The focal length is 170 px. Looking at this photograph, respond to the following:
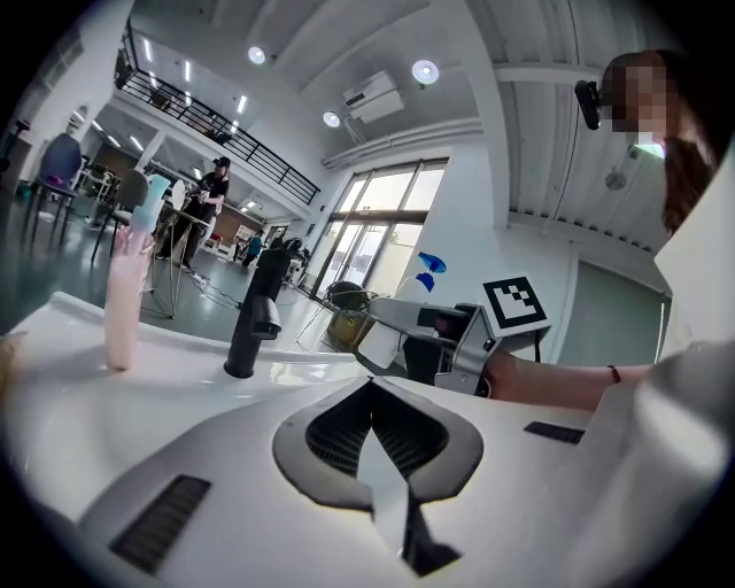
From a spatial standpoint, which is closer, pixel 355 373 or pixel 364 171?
pixel 355 373

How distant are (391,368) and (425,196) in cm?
344.6

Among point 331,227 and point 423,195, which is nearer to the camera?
point 423,195

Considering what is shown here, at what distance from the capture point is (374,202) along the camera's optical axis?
4327mm

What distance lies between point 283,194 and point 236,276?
3.38m

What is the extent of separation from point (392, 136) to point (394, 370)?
518.8 centimetres

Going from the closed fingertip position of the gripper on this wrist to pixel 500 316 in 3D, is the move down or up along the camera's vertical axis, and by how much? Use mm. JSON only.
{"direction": "up", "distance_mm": 32}

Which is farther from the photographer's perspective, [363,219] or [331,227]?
[331,227]

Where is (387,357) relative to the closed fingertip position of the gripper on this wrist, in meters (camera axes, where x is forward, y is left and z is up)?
(0.080, -0.013, -0.021)

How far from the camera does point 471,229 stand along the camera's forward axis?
2.36m

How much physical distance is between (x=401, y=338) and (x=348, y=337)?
6.730 feet

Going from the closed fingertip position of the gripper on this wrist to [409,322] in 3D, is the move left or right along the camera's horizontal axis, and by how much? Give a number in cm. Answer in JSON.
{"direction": "right", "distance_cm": 3.3}

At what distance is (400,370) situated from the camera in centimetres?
202.9

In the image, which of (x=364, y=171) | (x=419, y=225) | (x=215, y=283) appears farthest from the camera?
(x=364, y=171)

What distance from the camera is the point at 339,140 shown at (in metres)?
4.89

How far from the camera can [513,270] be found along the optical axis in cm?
188.5

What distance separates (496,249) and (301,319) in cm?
290.0

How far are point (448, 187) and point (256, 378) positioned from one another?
12.050ft

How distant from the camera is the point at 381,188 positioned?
170.82 inches

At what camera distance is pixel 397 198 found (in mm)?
3874

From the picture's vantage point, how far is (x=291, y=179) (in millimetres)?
4980

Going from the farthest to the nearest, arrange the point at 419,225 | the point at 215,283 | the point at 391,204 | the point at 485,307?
the point at 391,204
the point at 419,225
the point at 215,283
the point at 485,307

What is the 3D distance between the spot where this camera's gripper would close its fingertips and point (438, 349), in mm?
97

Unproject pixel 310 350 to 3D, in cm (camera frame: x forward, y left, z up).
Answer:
(153.5, 54.2, -54.8)

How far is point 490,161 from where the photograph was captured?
1.26m

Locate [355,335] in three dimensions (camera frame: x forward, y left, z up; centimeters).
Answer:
(221.9, 17.4, -57.0)

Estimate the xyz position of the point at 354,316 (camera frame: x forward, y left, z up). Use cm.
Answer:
(161.9, 13.7, -22.8)
